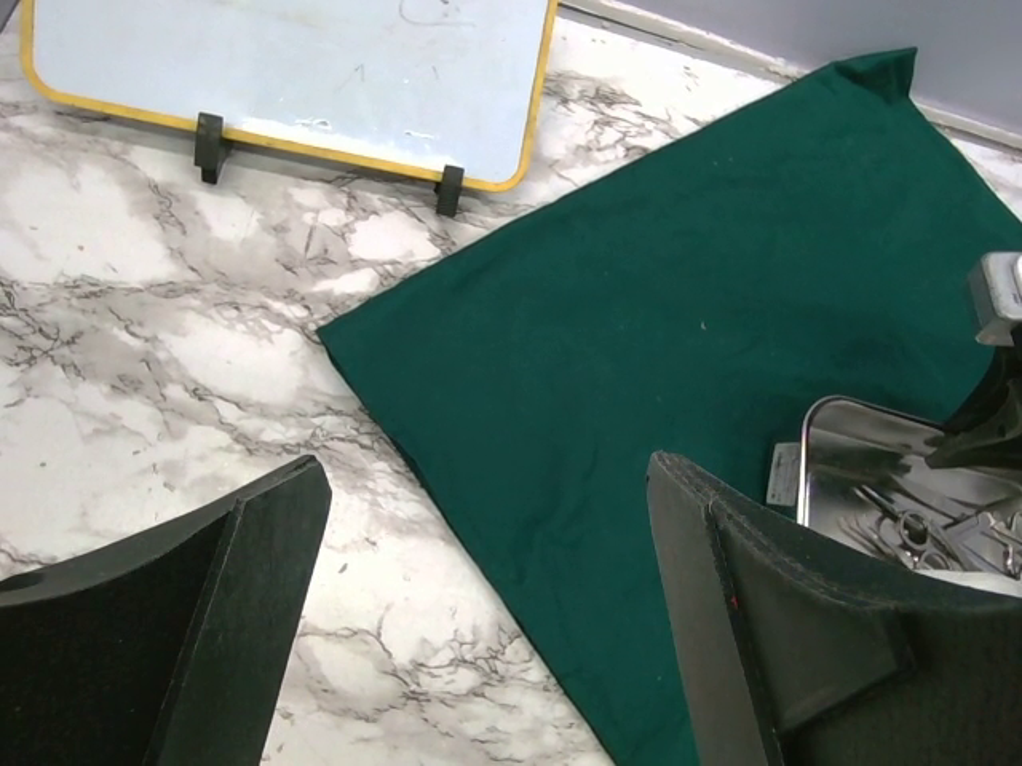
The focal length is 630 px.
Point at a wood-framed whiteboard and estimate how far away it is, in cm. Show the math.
Pixel: (400, 86)
Opposite edges: (47, 95), (540, 95)
Span in the image = 540 - 47 = 493 px
Physical span: about 29.1 cm
Distance from the camera = focal length * physical span / span in the image = 630 * 29.1 / 493 = 37.2 cm
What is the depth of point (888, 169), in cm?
54.8
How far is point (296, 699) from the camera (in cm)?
31.2
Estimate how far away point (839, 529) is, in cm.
41.5
